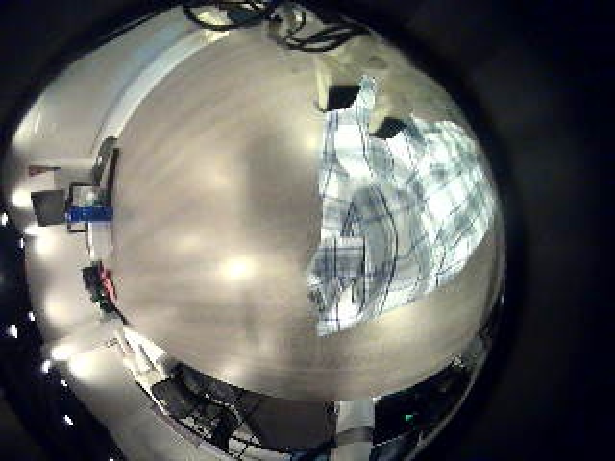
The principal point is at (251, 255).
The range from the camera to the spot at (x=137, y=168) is 13.4 inches.
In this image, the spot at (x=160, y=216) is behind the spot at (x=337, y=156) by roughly 6.7 inches.
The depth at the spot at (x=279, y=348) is 8.0 inches.
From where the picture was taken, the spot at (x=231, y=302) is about 9.0 inches away.
